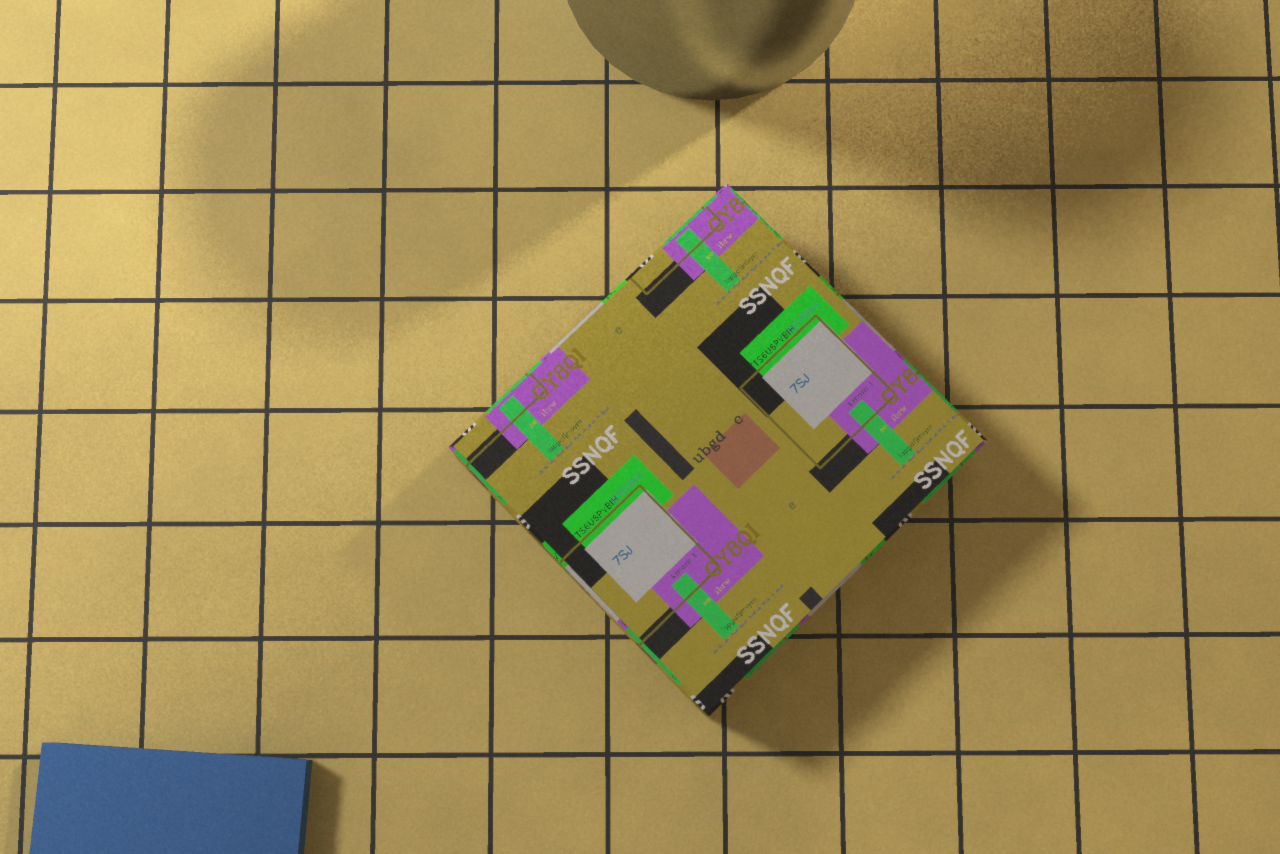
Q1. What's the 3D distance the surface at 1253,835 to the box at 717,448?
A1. 15.0 centimeters

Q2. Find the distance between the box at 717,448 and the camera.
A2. 41.4 centimeters

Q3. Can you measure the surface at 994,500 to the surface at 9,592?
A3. 22.8 centimeters

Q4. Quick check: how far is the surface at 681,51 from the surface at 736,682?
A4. 14.0 centimeters

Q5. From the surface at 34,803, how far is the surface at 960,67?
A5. 27.5 centimeters

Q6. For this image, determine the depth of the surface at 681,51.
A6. 42.4 centimeters

